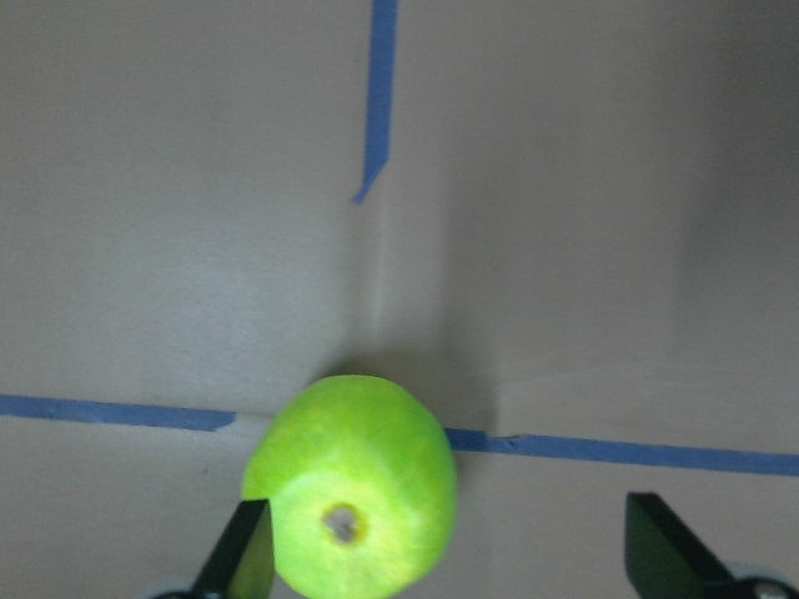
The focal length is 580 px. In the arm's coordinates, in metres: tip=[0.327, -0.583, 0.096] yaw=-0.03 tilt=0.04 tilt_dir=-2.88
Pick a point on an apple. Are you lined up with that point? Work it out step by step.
Apple: pixel (353, 464)
Going straight down, the gripper lands at: (440, 444)
Gap right in the picture ≈ -0.028 m
Gap up in the picture ≈ 0.001 m
Picture right, in the arm's axes = (cos(yaw), sin(yaw)) = (cos(-0.03), sin(-0.03)) = (1.000, -0.030)
Picture up, in the arm's axes = (-sin(yaw), cos(yaw)) = (0.030, 1.000)
Move = gap right × picture right + gap up × picture up = -0.028 × (1.000, -0.030) + 0.001 × (0.030, 1.000) = (-0.028, 0.002) m
Goal = tip + move = (0.327, -0.583) + (-0.028, 0.002) = (0.299, -0.581) m
Distance to move = √((-0.028)² + 0.002²) = 0.028 m
Lined up (within 0.02 m)? 0.028 ≥ 0.02, so no
